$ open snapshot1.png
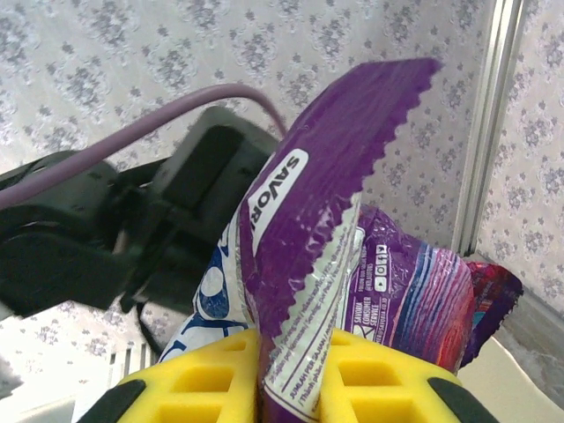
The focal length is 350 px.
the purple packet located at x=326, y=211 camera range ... 0.061 m
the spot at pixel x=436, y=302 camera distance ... 0.111 m
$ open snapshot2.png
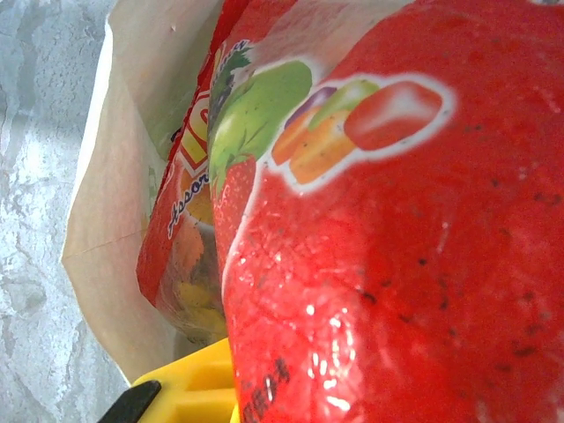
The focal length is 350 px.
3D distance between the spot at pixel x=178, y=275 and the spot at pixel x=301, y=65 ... 0.077 m
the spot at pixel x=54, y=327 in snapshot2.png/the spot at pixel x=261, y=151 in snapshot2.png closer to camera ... the spot at pixel x=261, y=151 in snapshot2.png
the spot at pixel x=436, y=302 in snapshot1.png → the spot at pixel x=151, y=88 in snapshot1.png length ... 0.467 m
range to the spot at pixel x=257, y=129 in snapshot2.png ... 0.069 m
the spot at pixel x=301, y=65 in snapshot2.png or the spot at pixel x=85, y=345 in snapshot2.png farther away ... the spot at pixel x=85, y=345 in snapshot2.png
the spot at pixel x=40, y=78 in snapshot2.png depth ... 0.304 m
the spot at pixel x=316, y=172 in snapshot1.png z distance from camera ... 0.065 m
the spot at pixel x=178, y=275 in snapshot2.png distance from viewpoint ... 0.113 m
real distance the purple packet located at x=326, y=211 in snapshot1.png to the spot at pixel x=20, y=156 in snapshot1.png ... 0.543 m
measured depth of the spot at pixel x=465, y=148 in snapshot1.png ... 0.682 m
